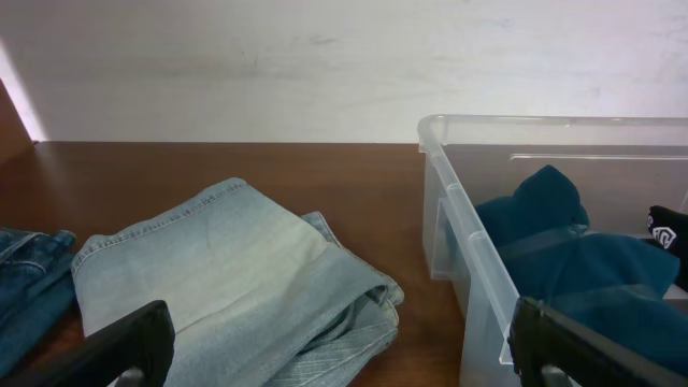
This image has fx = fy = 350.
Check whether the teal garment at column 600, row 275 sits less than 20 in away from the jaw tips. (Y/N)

Y

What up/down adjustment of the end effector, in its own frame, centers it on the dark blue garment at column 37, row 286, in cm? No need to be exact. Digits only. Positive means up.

-12

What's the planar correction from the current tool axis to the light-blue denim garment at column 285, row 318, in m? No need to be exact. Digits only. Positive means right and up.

[-0.04, -0.11]

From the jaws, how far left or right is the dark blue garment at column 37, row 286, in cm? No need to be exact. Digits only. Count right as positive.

-25

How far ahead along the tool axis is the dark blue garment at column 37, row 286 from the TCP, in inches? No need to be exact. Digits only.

6

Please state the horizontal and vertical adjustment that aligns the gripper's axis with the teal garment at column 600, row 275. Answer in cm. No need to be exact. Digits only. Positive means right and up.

[17, -8]

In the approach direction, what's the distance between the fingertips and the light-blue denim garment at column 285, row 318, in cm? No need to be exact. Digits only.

11

